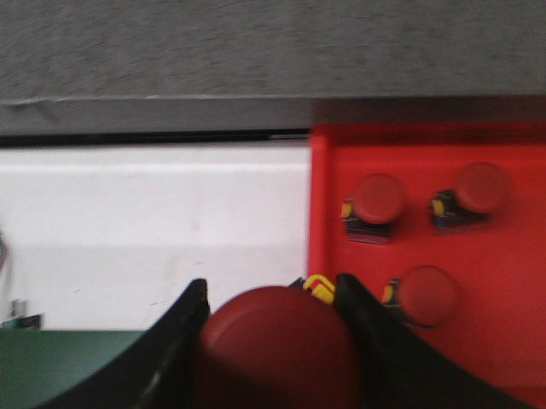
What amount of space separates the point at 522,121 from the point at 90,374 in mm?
373

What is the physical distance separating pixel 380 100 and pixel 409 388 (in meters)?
0.277

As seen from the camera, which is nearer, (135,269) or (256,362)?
(256,362)

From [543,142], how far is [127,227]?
38.5 cm

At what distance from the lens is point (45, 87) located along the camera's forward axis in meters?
0.341

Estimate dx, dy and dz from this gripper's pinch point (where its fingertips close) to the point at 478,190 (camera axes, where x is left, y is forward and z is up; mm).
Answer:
(-143, 181, 35)

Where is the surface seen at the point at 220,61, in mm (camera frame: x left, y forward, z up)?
(39, 335, 106)

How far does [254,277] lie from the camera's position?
36.5 centimetres

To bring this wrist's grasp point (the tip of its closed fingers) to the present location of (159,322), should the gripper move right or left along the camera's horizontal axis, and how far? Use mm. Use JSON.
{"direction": "left", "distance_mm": 26}

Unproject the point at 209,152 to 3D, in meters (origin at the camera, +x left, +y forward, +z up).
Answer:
(0.060, 0.415, 0.042)

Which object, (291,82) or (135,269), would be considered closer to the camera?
(291,82)

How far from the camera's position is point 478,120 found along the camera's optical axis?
1.118 feet

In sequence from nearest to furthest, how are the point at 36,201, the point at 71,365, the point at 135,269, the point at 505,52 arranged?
the point at 71,365, the point at 505,52, the point at 135,269, the point at 36,201

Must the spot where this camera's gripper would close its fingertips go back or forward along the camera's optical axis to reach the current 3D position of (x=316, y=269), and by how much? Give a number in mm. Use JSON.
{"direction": "forward", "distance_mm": 214}

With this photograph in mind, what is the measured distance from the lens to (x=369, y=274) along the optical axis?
0.355m

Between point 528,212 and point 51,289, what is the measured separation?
42.0 cm

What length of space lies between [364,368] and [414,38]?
0.983ft

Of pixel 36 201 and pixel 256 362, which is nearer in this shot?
pixel 256 362

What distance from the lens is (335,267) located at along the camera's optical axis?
0.359 metres

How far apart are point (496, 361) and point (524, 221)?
4.70 inches

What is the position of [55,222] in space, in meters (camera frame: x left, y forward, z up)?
(0.204, 0.401, -0.027)

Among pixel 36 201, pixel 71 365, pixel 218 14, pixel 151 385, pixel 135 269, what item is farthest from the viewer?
pixel 36 201

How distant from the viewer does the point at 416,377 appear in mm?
68

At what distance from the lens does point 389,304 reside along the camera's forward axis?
30.9 centimetres

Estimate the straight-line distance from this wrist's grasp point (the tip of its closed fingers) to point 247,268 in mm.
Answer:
255

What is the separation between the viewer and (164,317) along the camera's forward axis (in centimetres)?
9.1

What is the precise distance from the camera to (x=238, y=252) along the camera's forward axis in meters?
0.375
